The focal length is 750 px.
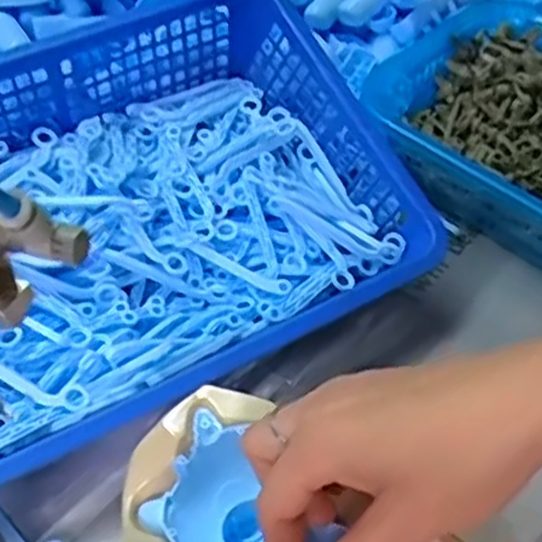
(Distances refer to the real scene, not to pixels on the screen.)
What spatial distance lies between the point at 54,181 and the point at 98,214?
34 mm

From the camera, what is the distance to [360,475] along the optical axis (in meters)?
0.265

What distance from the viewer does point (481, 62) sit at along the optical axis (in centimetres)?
54.5

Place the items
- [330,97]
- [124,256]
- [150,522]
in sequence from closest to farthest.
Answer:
1. [150,522]
2. [124,256]
3. [330,97]

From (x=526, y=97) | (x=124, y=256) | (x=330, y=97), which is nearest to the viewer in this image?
(x=124, y=256)

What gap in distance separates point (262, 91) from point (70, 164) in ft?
0.450

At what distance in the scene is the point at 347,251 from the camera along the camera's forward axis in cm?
43.4

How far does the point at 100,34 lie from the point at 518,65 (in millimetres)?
288

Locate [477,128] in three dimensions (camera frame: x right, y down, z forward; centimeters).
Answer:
(14.3, -9.8, 54.0)

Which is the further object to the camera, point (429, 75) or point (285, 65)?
point (429, 75)

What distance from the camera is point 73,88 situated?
1.502 ft

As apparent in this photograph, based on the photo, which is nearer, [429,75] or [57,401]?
[57,401]

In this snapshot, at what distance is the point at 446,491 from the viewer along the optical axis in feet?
0.839

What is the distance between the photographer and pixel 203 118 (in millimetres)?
480

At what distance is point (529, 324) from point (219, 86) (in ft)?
0.804

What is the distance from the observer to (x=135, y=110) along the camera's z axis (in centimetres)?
47.7

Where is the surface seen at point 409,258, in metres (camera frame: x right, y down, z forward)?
(0.078, -0.006, 0.426)

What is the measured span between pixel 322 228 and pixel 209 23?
0.152m

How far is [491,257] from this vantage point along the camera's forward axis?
48.5 centimetres

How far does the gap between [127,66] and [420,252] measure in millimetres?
208

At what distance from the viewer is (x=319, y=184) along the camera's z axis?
465 mm

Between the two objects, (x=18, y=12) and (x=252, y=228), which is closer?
(x=252, y=228)

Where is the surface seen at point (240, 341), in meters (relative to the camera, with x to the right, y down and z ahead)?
(-0.016, 0.037, 0.396)
